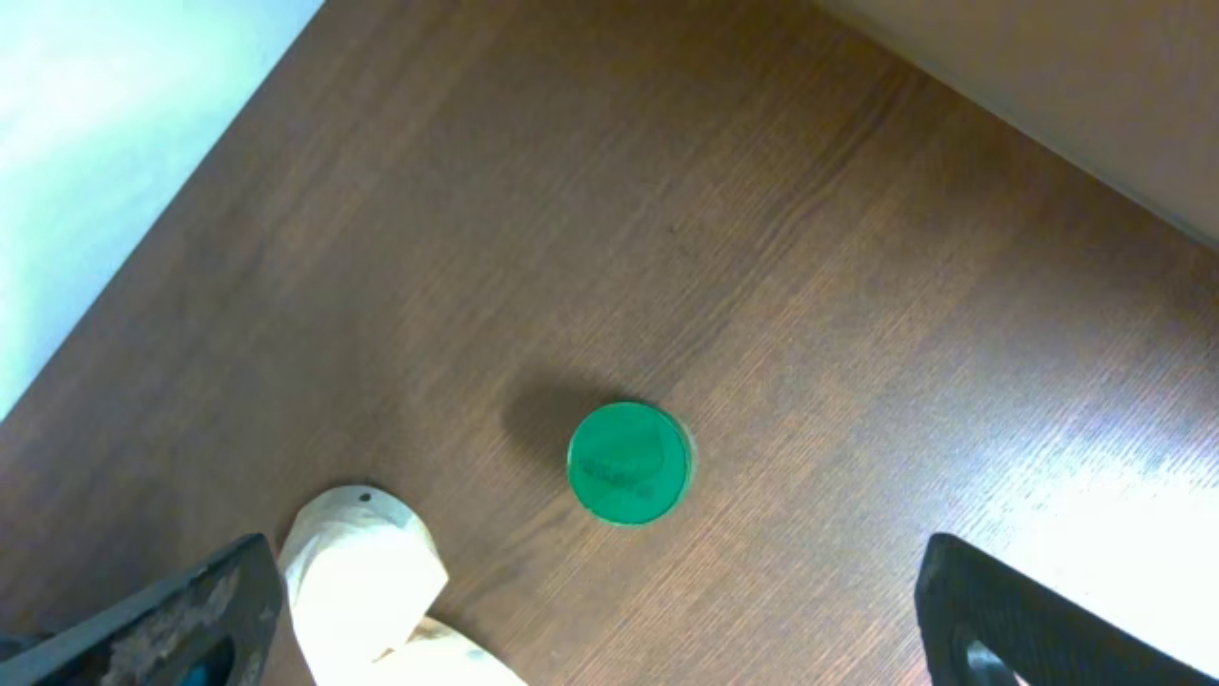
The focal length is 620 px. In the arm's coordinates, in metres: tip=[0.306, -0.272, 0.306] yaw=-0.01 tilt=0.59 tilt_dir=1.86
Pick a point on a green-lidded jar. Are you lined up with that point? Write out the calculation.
Green-lidded jar: pixel (633, 458)
Going straight down, the gripper lands at: (693, 466)
Gap right in the picture ≈ -0.032 m
Gap up in the picture ≈ 0.005 m
Picture right, in the arm's axes = (cos(yaw), sin(yaw)) = (cos(-0.01), sin(-0.01)) = (1.000, -0.010)
Picture up, in the arm's axes = (-sin(yaw), cos(yaw)) = (0.010, 1.000)
Move = gap right × picture right + gap up × picture up = -0.032 × (1.000, -0.010) + 0.005 × (0.010, 1.000) = (-0.032, 0.005) m
Goal = tip + move = (0.306, -0.272) + (-0.032, 0.005) = (0.274, -0.267) m
Distance to move = √((-0.032)² + 0.005²) = 0.032 m
Lined up (within 0.02 m)? 0.032 ≥ 0.02, so no
